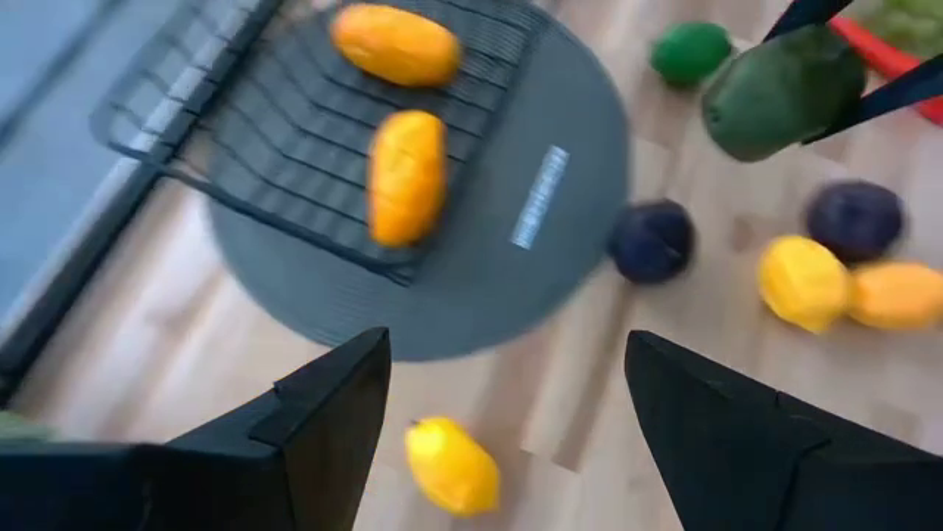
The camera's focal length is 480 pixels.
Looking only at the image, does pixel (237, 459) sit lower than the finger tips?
yes
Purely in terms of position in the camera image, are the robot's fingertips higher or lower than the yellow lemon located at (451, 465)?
higher
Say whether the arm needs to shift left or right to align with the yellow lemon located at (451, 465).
left
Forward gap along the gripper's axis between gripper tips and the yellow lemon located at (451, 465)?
~0.140 metres
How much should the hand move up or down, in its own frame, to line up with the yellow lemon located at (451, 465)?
down: 0.160 metres
